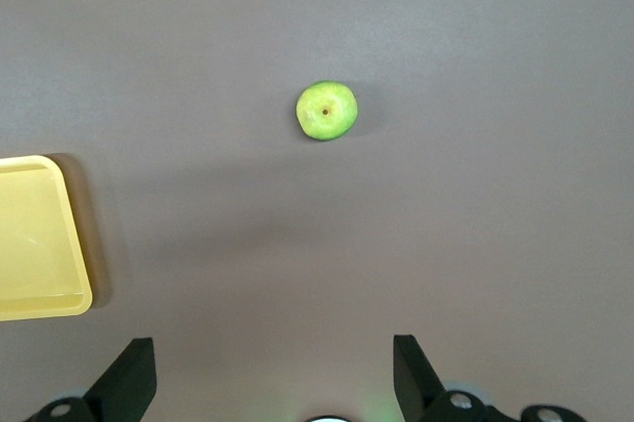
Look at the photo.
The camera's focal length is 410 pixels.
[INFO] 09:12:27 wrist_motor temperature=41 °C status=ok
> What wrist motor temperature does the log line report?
The log line reports a wrist motor temperature of 41 °C.
> Distance and direction, both horizontal and vertical, from the gripper's aim to the apple at (x=327, y=110)?
4.8 cm right and 12.8 cm up, roughly.
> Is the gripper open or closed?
The gripper is open.
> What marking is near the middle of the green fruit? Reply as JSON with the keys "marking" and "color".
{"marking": "small spot", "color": "brown"}
> How far ahead, along the approach direction, is the apple at (x=327, y=110) from the gripper fingers?
Estimated 37.4 cm.
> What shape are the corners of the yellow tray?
Rounded
